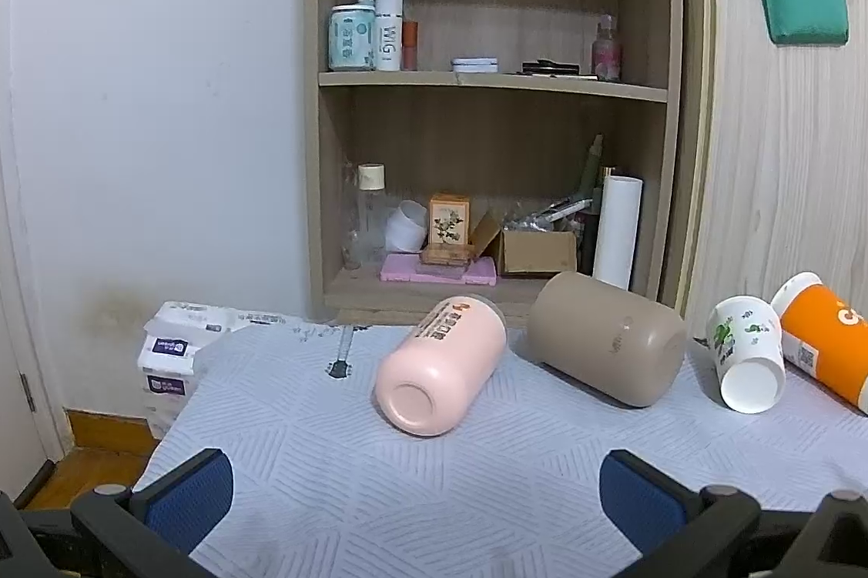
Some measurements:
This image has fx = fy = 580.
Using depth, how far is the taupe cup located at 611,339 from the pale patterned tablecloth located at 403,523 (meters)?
0.189 m
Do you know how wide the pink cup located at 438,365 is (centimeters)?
5.7 cm
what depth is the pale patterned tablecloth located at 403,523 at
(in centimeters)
28.2 cm
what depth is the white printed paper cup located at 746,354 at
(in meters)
0.367 m
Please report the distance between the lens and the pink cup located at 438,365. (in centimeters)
34.0 cm
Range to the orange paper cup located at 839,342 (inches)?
15.1 in
